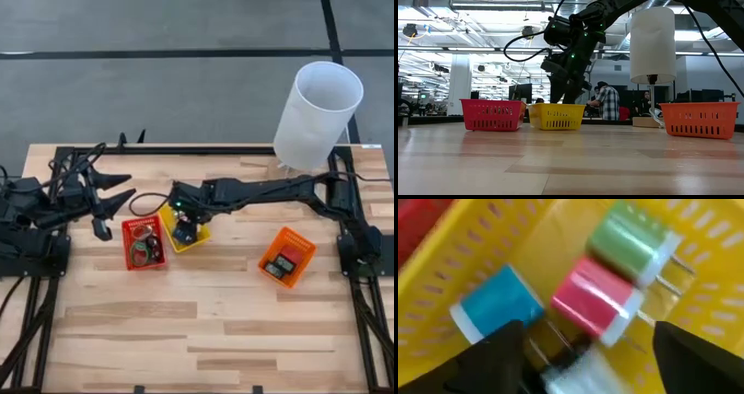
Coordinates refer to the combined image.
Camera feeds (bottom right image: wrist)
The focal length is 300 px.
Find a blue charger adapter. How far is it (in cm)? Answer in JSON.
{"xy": [496, 303], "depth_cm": 12.2}
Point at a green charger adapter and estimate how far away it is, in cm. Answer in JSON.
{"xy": [629, 239], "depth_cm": 13.1}
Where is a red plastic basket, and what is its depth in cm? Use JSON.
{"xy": [423, 216], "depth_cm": 12.3}
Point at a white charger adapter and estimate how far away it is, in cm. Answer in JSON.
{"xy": [583, 386], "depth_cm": 12.5}
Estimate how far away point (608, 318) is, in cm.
12.7
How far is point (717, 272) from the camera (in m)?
0.143
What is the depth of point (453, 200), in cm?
12.6
